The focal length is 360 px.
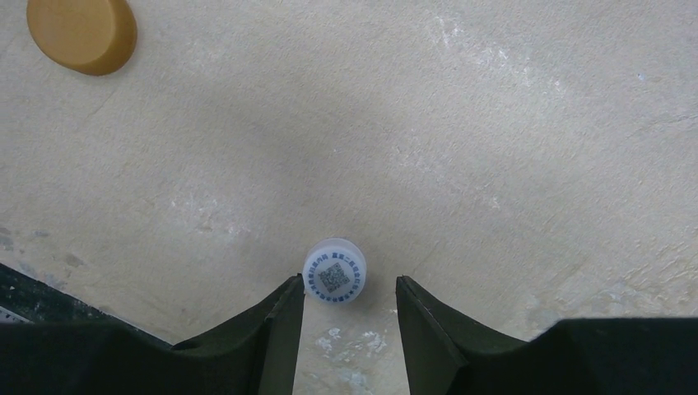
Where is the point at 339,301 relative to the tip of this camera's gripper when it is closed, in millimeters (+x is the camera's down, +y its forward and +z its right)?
(10, 19, -5)

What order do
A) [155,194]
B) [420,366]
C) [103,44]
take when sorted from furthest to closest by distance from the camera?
1. [155,194]
2. [103,44]
3. [420,366]

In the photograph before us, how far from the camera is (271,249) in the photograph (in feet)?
0.576

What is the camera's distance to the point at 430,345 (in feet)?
0.286

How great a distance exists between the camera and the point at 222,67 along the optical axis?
0.164 m

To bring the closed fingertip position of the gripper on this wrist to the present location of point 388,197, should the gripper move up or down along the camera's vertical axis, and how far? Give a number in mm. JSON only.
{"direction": "up", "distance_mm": 38}

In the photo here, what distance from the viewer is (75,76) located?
0.541 ft

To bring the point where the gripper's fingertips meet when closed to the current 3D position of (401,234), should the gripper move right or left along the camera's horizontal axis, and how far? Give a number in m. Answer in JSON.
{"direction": "right", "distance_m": 0.025}

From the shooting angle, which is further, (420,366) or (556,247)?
(556,247)

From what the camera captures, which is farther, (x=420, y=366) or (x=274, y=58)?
(x=274, y=58)

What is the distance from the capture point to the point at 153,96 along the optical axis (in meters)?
0.166

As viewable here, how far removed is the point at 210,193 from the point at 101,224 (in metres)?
0.057

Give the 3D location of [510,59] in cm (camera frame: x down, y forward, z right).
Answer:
(-6.5, 16.3, 7.1)

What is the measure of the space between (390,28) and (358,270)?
0.111 meters

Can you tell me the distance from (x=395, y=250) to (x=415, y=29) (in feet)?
0.339

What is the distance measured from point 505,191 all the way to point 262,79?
0.413ft

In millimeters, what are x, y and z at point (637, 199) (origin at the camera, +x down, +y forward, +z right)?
(-1, 171, 137)

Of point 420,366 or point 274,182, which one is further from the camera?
point 274,182

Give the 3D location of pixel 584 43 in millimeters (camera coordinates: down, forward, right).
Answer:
(-72, 161, 105)

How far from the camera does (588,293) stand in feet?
0.583

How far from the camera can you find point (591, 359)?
0.035m

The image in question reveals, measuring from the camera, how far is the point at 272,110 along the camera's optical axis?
0.166 metres

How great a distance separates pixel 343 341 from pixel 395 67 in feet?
0.448

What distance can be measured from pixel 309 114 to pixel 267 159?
0.096 ft

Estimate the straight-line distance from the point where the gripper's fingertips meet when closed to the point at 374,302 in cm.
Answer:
3.8

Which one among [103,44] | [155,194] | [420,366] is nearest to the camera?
[420,366]

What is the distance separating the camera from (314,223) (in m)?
0.174
